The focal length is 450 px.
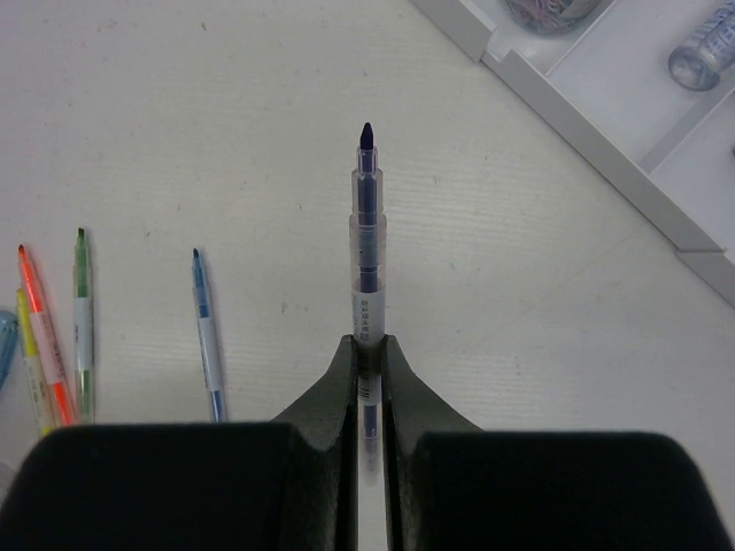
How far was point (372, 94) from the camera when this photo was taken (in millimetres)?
282

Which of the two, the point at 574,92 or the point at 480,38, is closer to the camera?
the point at 480,38

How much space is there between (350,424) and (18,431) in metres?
0.334

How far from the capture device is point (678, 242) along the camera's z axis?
0.275 metres

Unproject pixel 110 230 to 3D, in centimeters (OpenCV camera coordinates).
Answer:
(-17.3, -3.4, 29.2)

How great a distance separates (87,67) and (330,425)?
12.48 inches

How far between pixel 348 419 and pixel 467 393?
0.725 feet

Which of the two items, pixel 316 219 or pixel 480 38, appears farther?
pixel 316 219

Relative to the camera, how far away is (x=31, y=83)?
288mm

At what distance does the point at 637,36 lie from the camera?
27.1cm

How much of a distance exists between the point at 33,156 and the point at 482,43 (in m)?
0.291

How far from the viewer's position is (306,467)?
0.142ft

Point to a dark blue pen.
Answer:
(366, 241)

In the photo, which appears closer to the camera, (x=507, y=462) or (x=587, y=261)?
(x=507, y=462)

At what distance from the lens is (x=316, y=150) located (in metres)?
0.285

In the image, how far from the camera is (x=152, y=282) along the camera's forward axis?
293 mm

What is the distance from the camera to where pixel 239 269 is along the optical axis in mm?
291

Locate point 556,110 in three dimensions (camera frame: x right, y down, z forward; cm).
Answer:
(10.3, -9.9, 25.7)
